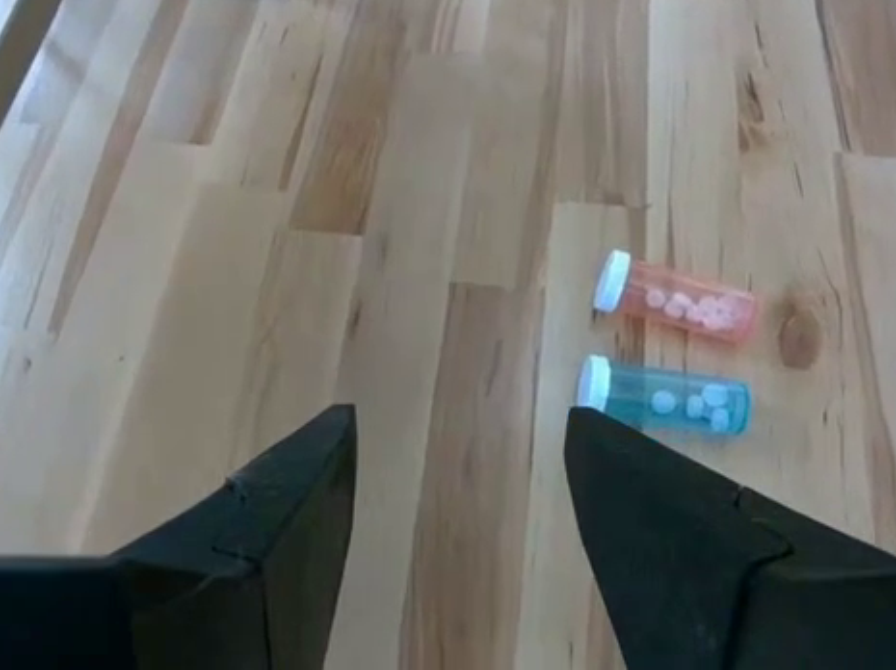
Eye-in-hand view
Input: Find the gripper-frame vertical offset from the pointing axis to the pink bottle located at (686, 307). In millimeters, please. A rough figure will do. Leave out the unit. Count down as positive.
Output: 27
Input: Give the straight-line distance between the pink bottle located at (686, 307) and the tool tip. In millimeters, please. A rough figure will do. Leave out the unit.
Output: 192
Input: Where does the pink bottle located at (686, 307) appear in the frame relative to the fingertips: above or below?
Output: above
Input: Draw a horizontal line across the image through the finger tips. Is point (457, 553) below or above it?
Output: below
